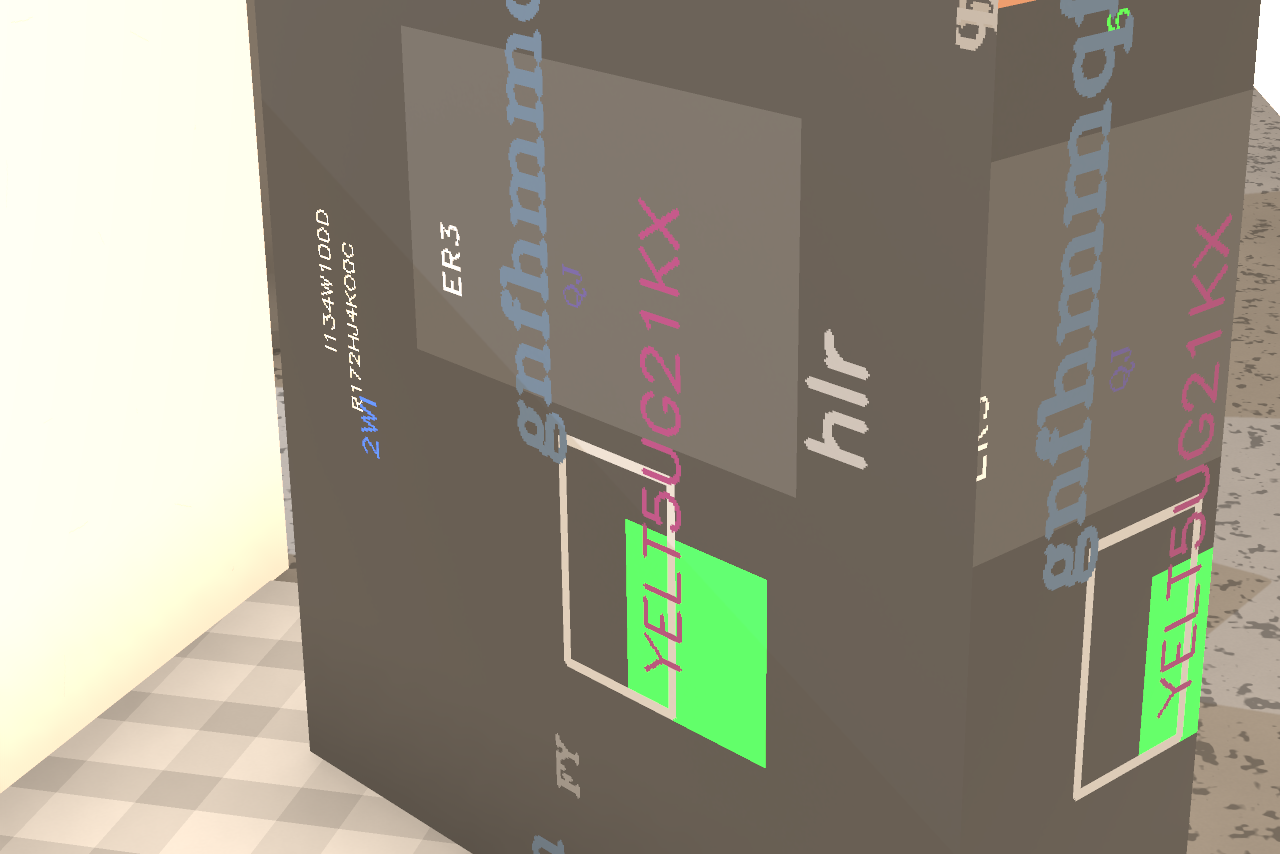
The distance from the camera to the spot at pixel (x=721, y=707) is 37.1 cm.
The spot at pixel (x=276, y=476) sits 55.7 cm from the camera.
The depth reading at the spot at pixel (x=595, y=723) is 39.9 cm.
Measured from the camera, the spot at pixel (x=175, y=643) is 52.2 cm away.
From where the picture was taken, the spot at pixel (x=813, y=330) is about 33.2 cm away.
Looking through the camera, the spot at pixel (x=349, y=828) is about 45.2 cm away.
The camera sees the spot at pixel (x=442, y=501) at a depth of 41.7 cm.
